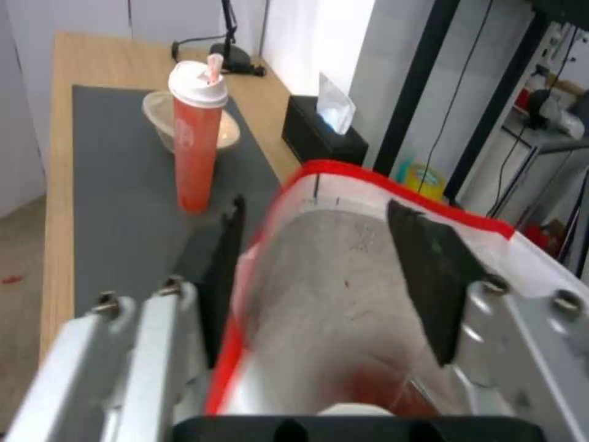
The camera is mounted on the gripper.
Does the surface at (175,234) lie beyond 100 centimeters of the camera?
no
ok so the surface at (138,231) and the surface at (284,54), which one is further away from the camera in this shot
That's the surface at (284,54).
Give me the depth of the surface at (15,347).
It's 104.3 centimeters away.
